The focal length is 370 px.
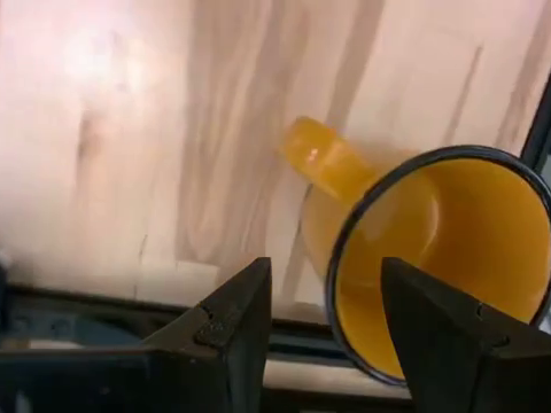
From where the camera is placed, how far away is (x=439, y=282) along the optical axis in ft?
0.274

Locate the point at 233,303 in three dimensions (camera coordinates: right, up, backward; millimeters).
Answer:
(-8, -19, -75)

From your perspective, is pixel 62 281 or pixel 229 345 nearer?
pixel 229 345

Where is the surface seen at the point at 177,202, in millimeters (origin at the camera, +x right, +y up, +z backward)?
(-60, 2, -232)

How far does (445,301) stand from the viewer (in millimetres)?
74

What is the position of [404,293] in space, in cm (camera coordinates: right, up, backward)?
(3.0, -2.0, -8.6)

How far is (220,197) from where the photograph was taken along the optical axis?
0.237m

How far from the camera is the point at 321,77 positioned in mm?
239

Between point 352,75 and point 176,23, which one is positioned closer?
point 176,23

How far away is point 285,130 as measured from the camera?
23.6 cm

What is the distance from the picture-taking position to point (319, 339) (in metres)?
0.269

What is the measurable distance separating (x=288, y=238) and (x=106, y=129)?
130 millimetres

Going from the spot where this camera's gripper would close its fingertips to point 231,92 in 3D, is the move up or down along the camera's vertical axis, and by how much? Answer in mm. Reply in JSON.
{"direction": "up", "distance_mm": 89}

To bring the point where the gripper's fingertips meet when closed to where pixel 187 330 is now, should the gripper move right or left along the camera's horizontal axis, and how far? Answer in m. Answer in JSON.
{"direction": "left", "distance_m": 0.030}

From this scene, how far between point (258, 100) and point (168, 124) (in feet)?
0.187

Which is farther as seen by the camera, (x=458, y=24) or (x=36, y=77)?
(x=458, y=24)

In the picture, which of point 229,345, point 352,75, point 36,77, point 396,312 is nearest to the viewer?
point 229,345

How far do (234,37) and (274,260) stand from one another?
0.144 m

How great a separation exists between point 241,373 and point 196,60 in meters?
0.193

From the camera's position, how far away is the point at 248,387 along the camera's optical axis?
0.242 feet

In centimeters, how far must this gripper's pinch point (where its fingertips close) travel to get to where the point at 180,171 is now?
14.6

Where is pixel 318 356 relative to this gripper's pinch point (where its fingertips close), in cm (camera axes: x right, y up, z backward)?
(1.6, -9.0, -16.0)

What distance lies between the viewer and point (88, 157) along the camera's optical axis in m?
0.215

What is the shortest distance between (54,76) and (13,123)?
3.3 centimetres

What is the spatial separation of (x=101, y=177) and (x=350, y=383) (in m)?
0.235

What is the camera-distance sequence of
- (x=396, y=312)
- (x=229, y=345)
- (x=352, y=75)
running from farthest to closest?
(x=352, y=75) > (x=396, y=312) > (x=229, y=345)

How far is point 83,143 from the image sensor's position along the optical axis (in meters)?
0.213
